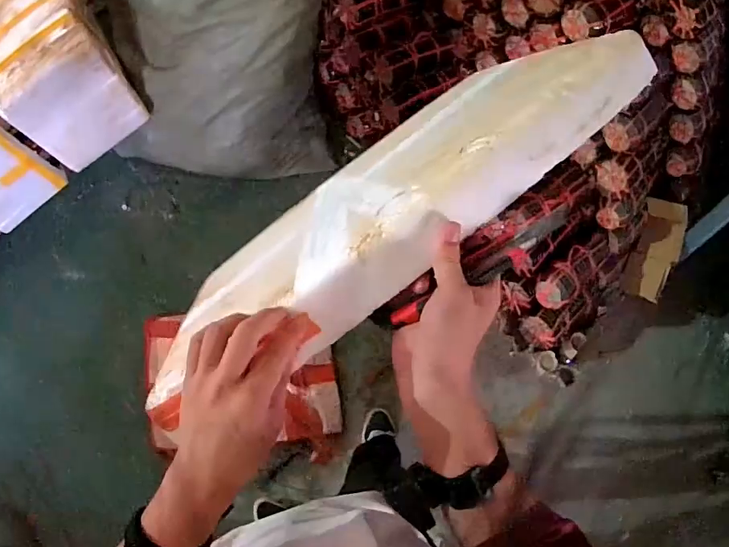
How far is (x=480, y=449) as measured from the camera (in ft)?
1.234

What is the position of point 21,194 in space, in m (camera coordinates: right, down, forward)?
(-1.025, -0.222, 1.208)

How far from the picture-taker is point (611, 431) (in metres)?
1.552

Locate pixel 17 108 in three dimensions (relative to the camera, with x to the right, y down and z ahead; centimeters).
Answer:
(-88.9, -41.4, 99.0)

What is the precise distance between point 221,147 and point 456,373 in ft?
4.535

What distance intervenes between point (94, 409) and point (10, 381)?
33.2cm

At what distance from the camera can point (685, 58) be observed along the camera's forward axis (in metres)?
1.440

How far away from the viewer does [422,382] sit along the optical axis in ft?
1.214

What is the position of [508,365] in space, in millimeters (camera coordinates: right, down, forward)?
(517, 332, 1702)

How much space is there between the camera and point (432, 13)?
1.897m

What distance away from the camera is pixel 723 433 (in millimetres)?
1570

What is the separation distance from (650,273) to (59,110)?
2142mm

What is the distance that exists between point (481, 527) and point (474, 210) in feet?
0.880

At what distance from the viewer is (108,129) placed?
1.280 m

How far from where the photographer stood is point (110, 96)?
3.835ft

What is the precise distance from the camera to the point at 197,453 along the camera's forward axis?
1.071 ft
